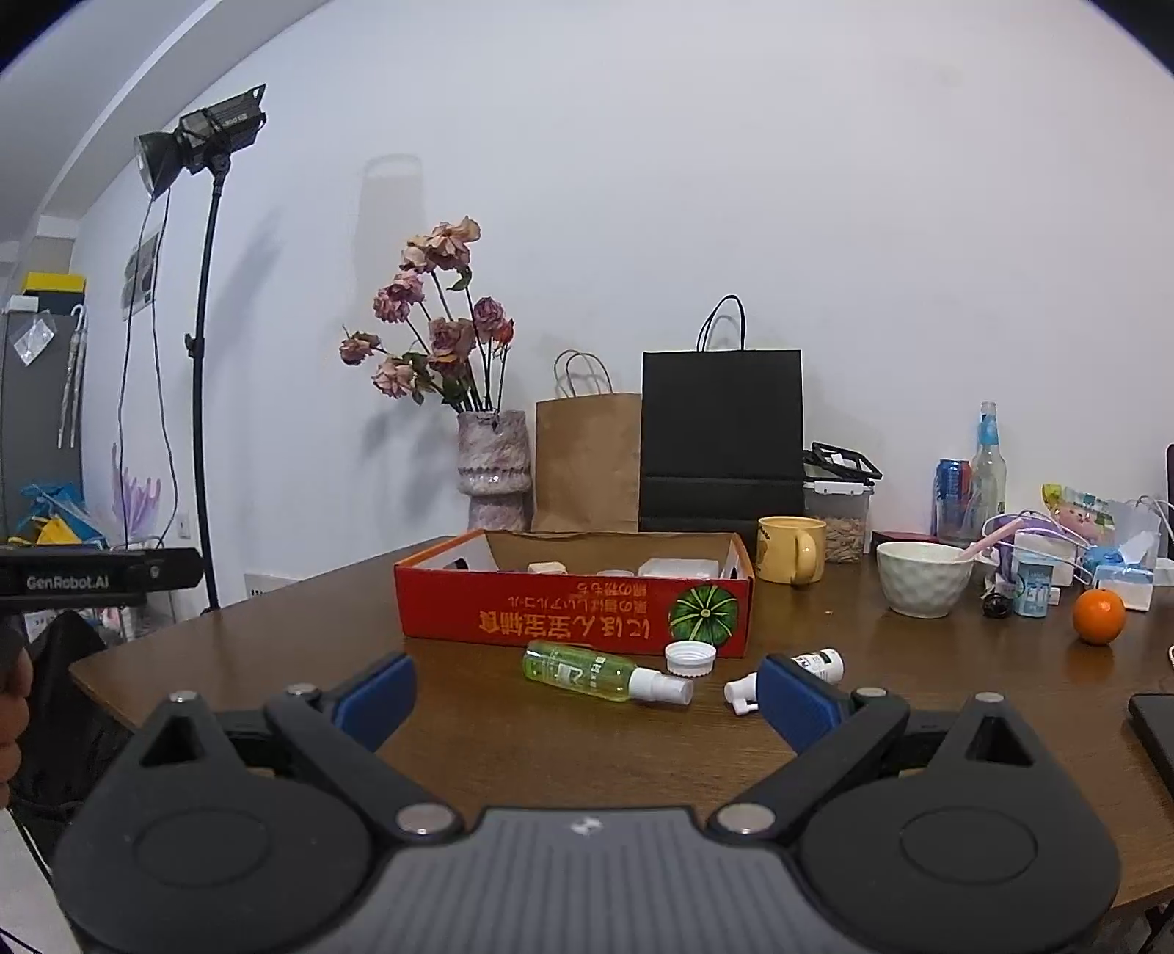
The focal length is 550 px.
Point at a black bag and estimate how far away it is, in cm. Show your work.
Position in the image: (723, 415)
Endpoints: (641, 422), (802, 426)
Size in the image = √((802 - 641)² + (426 - 422)²) = 161 px
Real size ≈ 24.7 cm
Distance = focal length · real size / size in the image = 550 · 24.7 / 161 = 84.4 cm
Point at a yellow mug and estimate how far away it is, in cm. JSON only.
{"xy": [792, 544], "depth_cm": 65.5}
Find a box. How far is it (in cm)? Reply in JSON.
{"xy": [470, 588], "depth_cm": 47.5}
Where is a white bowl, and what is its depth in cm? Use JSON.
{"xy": [923, 581], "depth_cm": 48.6}
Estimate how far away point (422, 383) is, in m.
0.91
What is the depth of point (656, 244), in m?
0.88
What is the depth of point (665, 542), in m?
0.66
